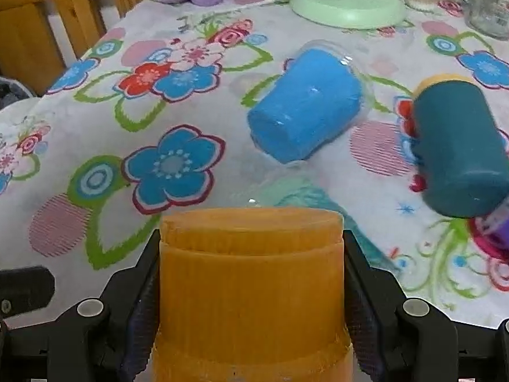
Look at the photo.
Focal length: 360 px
**To drag a cursor across this photo from the blue cup at (303, 112) to the teal cup at (464, 148), which way would you move the mouse, left or right?**
Right.

**Suppose the orange cup at (248, 336) is dragged straight away from the teal cup at (464, 148). Which way does it move in the camera's view, left or right?**
Left.

**To drag a selection box from the center of the teal cup at (464, 148) to the center of the orange cup at (248, 336) in top-origin pixel coordinates, would the y displacement be negative or positive?**
Positive.

**If the arm drove the camera straight at either of the orange cup at (248, 336) or the teal cup at (464, 148) at the same speed, which would leave less time to stop before impact?**
The orange cup.

**Suppose a leash fixed at the camera lets a toy go as far as the blue cup at (303, 112) at most. Could the toy get to the orange cup at (248, 336)?**
Yes.

